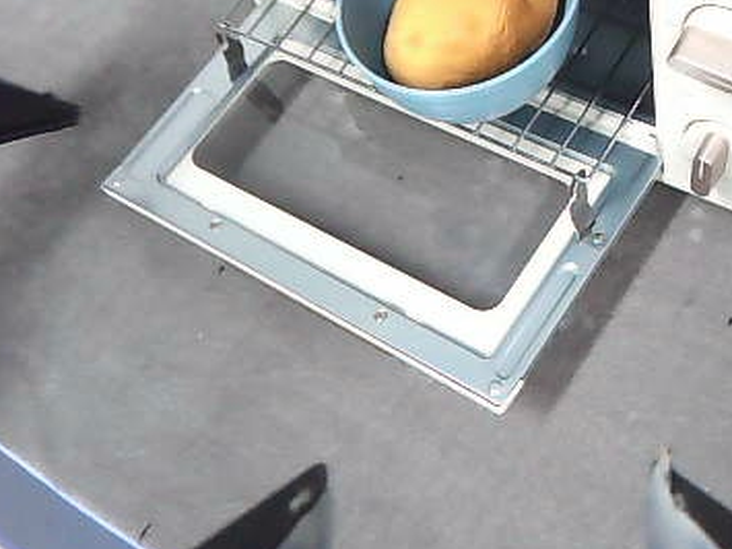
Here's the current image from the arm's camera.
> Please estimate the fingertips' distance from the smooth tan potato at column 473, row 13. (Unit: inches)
13.3
